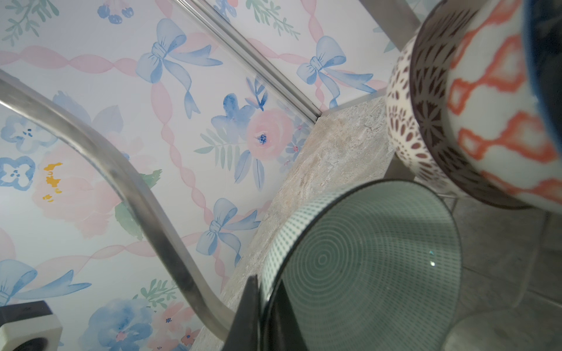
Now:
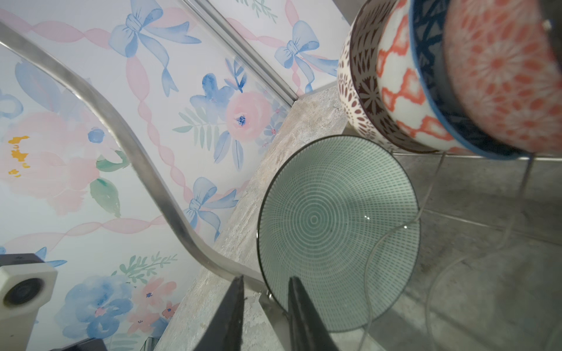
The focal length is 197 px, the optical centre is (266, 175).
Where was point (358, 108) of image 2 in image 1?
[421, 152]
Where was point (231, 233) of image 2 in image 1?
[253, 260]
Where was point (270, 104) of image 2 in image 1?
[291, 121]
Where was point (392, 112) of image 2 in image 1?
[476, 160]
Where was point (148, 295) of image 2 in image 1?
[168, 320]
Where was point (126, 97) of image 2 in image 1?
[150, 122]
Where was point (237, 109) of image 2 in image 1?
[258, 128]
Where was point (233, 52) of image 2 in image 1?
[254, 71]
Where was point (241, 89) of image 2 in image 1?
[261, 107]
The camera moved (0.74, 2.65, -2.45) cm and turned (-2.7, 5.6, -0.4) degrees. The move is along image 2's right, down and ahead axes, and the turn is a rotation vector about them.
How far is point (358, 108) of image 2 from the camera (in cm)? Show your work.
Match in image 1: (421, 152)
Lens distortion: small
Corrected for the turn = (421, 152) rotated by (2.7, -5.6, 0.4) degrees = (393, 145)
Shift in y = 145 − 108 = 37 px
Pixels from centre = 145 − 175 = -30 px
Depth = (focal length × move down − pixels from centre × move ahead) / shift = (197 × 2.65 − (-30) × (-2.45)) / 37 = (522.05 − 73.5) / 37 = 448.55 / 37 = 12.1 cm
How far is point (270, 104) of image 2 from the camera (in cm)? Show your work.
Match in image 1: (291, 121)
Lens distortion: small
Corrected for the turn = (291, 121) rotated by (2.7, -5.6, 0.4) degrees = (272, 111)
Shift in y = 111 − 104 = 7 px, too small to triangulate
Estimated depth ≈ 58.7 cm
